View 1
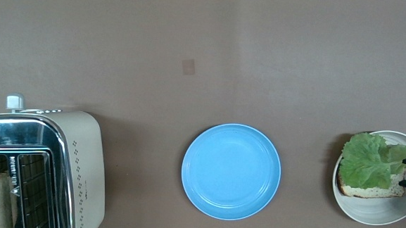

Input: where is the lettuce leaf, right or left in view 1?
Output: Right
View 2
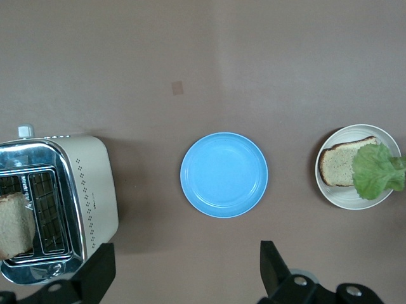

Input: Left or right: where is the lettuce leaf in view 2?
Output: Right
